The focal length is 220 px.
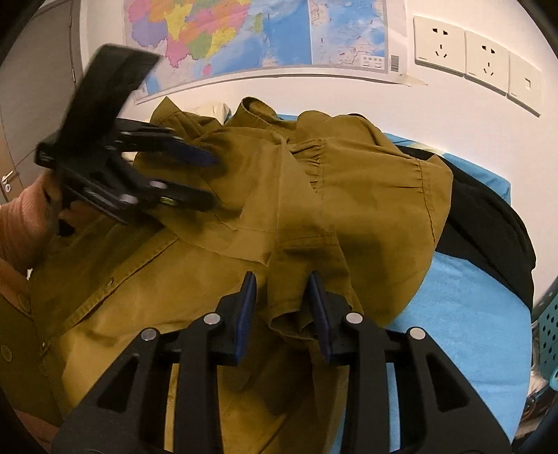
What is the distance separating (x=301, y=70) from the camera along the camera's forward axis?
32.6 cm

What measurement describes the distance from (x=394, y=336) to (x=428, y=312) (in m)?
0.121

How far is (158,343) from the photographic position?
6.2 cm

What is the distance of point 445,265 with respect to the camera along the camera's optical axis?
0.167m

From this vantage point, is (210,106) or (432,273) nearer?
(432,273)

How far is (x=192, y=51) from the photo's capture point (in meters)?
0.389

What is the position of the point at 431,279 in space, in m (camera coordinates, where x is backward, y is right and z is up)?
(-0.163, 0.145, -0.051)

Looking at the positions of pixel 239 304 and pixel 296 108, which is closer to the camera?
pixel 239 304

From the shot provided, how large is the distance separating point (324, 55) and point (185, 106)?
0.444 meters

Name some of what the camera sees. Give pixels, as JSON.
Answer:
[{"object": "black garment", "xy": [488, 227]}]

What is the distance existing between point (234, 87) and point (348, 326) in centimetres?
51.8

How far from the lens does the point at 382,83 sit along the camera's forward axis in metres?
0.270

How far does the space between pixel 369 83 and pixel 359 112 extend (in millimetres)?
59

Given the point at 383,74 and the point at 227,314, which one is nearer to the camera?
the point at 227,314

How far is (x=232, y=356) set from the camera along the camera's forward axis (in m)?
0.063

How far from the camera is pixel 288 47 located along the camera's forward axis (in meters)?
0.301

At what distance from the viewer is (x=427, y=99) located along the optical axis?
24.3cm

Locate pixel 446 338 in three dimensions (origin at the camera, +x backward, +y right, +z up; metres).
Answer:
(-0.123, 0.143, -0.096)
